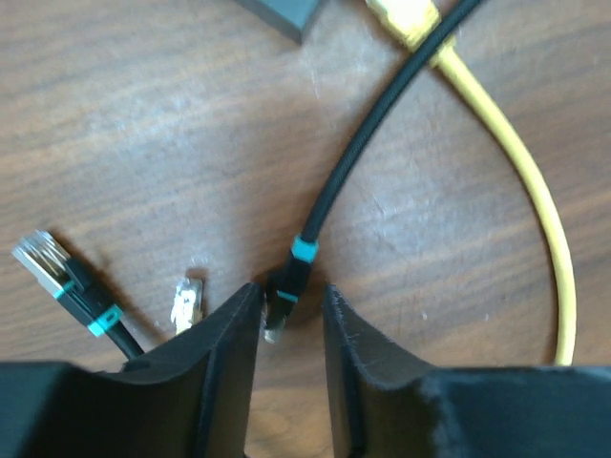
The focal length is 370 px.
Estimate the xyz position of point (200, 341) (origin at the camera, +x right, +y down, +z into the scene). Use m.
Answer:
(-0.026, 0.026, 0.088)

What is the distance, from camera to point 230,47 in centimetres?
12.5

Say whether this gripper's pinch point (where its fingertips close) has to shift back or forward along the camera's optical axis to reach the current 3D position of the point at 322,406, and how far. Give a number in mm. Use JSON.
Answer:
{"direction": "forward", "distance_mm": 21}

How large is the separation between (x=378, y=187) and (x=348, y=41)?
52 mm

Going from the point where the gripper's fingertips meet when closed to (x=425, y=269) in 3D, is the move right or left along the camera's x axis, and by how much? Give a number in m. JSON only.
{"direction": "right", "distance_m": 0.054}

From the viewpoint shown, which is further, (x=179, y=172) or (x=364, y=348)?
(x=179, y=172)

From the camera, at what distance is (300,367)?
163 mm

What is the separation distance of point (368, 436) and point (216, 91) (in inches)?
4.59

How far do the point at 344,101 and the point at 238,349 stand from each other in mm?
90

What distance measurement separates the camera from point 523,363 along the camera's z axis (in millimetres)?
165

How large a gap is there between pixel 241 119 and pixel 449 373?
4.65 inches

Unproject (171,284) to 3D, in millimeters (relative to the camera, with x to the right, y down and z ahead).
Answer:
(-57, 21, 150)

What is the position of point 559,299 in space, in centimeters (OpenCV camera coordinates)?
(10.3, 2.8, 15.3)

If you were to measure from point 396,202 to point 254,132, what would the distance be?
59mm

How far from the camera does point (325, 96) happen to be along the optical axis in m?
0.130

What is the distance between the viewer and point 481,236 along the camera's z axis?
147mm

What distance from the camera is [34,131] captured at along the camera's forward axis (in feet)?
0.430

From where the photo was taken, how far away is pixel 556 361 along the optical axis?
16.3 centimetres

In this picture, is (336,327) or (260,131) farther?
(260,131)

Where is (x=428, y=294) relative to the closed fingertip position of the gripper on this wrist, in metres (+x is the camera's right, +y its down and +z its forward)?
(0.056, 0.001, 0.006)

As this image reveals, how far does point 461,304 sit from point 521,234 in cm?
3.7

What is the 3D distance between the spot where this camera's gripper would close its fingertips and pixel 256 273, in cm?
1.6

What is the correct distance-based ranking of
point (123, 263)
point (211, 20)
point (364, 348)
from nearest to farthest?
point (364, 348) < point (211, 20) < point (123, 263)

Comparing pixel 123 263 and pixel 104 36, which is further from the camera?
pixel 123 263

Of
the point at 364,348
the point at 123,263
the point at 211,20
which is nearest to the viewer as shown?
the point at 364,348

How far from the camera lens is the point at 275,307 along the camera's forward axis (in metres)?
0.148

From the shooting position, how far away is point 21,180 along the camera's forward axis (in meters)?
0.136
